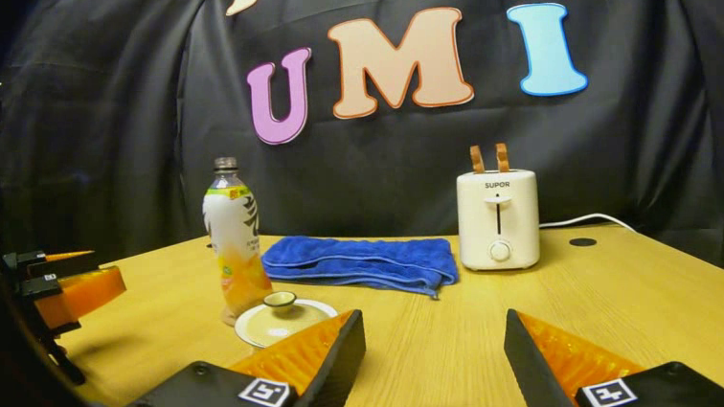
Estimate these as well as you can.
Operator: camera to the folded blue towel @ (361,261) distance pls
Reply in plain English.
Robot: The distance between the lens and the folded blue towel @ (361,261) is 0.480 meters.
Operator: How far from the camera would you say the bottle @ (234,242) is? Reply in plain English.
Robot: In this image, the depth of the bottle @ (234,242) is roughly 0.326 meters.
Operator: Distance between the folded blue towel @ (361,261) and the bottle @ (234,242) please
Reply in plain English.
Robot: The folded blue towel @ (361,261) and the bottle @ (234,242) sit about 0.217 meters from each other.
Operator: Give me the direct distance from the surface at (192,122) to the surface at (305,240). Reply in plain English.
Robot: The segment joining the surface at (192,122) and the surface at (305,240) has a length of 1.119 meters.
